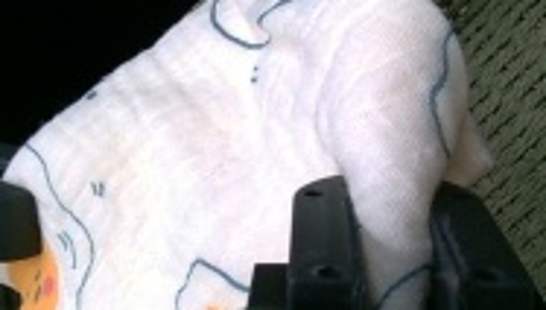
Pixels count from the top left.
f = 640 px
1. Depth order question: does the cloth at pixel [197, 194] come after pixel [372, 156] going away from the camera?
yes
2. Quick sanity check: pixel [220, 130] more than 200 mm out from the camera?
no
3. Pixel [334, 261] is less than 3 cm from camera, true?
no
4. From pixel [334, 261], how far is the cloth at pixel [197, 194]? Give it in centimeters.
5.8 cm
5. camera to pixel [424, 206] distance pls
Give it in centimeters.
8.9 cm
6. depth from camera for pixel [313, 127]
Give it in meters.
0.107 m
